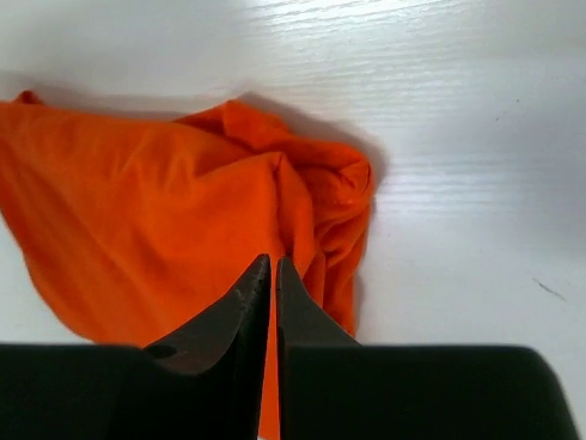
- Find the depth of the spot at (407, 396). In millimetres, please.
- 32 millimetres
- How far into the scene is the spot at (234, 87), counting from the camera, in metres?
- 0.218 metres
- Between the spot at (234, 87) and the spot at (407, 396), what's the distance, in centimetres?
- 20.3 centimetres
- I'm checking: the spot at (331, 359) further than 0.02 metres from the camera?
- Yes
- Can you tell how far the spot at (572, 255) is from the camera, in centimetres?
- 18.8 centimetres
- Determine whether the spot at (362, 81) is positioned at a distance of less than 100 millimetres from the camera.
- No
